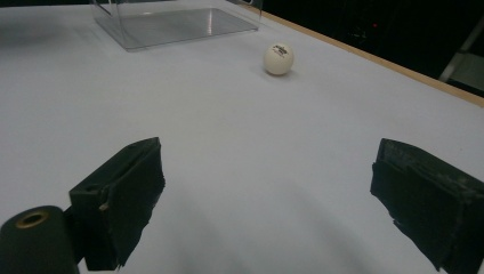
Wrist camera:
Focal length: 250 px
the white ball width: 1.4 inches
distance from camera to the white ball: 11.9 inches
